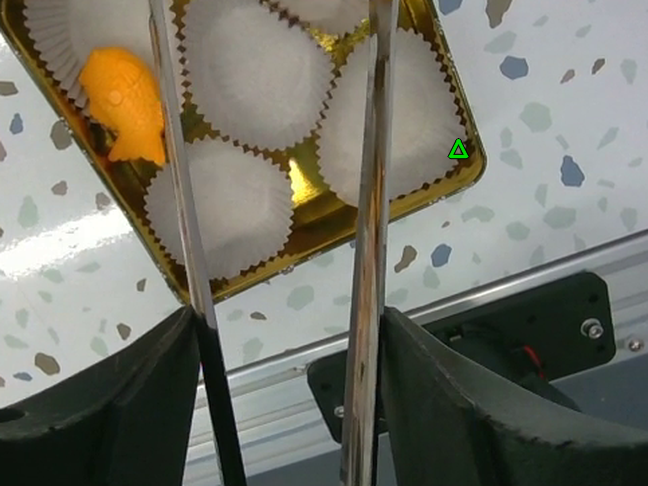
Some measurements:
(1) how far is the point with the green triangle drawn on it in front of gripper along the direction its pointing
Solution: 13.6 cm
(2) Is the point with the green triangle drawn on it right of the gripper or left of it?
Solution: Right
